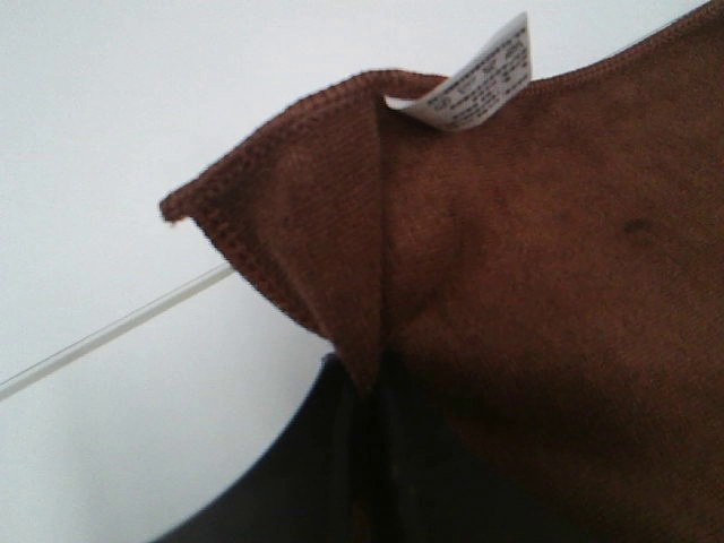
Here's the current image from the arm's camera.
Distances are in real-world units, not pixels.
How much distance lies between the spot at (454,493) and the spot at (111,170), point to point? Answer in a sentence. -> The segment joining the spot at (454,493) and the spot at (111,170) has a length of 0.211 m.
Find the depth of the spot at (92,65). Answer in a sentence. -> From the viewpoint of this photo, the spot at (92,65) is 0.279 m away.
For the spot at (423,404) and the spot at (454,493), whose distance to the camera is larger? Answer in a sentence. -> Between the spot at (423,404) and the spot at (454,493), the more distant from the lens is the spot at (423,404).
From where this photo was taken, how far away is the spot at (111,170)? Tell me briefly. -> The depth of the spot at (111,170) is 0.235 m.
